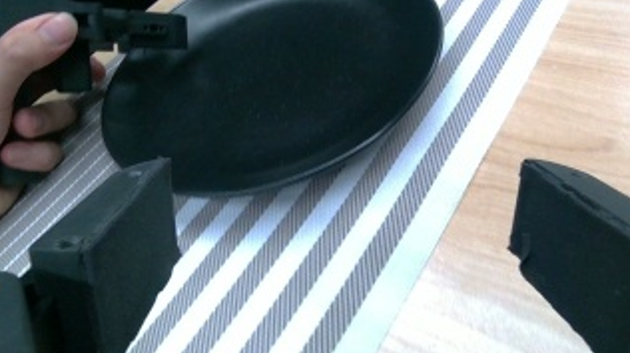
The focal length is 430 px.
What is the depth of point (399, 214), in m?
0.200
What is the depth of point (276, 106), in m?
0.257
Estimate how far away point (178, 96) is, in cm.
28.8
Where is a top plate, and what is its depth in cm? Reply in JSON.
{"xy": [296, 80], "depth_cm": 26.7}
